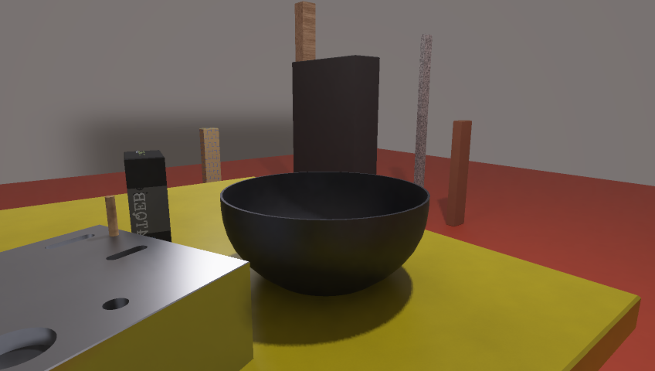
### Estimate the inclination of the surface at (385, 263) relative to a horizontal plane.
66°

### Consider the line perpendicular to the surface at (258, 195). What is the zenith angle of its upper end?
84°

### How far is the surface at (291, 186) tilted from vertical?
5°

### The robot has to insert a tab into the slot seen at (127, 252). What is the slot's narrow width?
0.8 cm

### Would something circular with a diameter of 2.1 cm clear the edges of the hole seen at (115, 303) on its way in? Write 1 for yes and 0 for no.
0

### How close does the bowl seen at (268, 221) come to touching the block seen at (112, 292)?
4.2 cm

